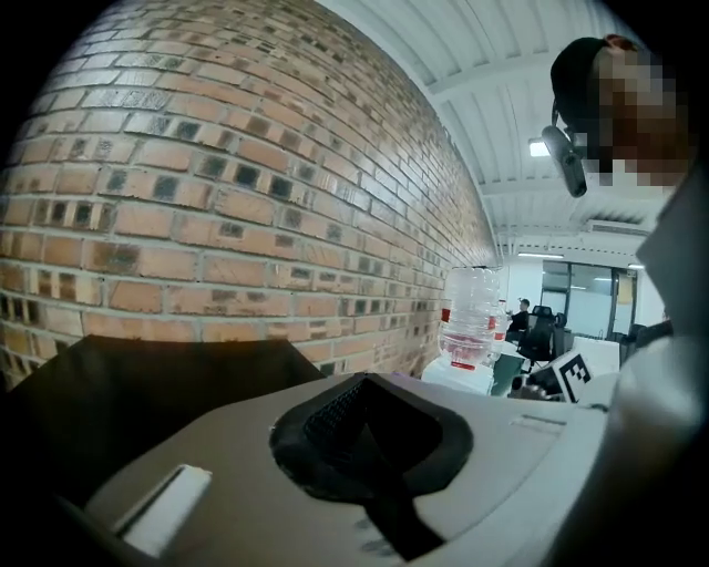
Judging by eye, pixel (485, 329) is 0.586 m from the camera.
Comparing pixel (418, 177) with pixel (448, 206), the object at greater depth is pixel (448, 206).
Seen from the camera, pixel (258, 377) lies at a depth of 0.187 m.
